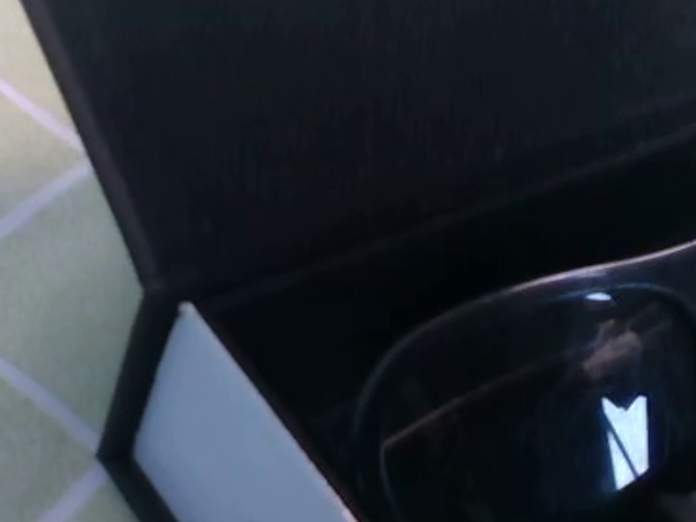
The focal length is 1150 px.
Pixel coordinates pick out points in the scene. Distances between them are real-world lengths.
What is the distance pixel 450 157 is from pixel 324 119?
0.019 meters

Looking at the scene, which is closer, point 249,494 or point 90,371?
point 249,494

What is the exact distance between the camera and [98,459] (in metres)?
0.151

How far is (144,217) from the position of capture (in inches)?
4.93

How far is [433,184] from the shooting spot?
0.146 m

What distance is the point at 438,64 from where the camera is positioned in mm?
149

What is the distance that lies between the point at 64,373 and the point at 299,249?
0.046 metres

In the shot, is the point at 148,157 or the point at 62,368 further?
the point at 62,368

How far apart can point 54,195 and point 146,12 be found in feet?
0.192

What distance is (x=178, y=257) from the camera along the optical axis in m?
0.126

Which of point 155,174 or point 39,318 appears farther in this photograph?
point 39,318

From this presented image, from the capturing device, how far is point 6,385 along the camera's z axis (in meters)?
0.156

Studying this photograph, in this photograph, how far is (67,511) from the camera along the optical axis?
0.476ft

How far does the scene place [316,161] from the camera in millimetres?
137

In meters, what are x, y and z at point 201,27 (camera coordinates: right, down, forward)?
(-0.017, -0.027, 0.134)

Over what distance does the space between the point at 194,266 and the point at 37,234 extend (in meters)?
0.058

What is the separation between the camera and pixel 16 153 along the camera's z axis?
0.186m

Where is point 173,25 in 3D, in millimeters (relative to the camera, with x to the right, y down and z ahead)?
(-20, -27, 133)

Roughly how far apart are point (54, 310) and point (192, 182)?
0.161 feet

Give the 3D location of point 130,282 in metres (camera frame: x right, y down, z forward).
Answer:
(-0.033, 0.003, 0.176)

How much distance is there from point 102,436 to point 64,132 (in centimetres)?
6.4
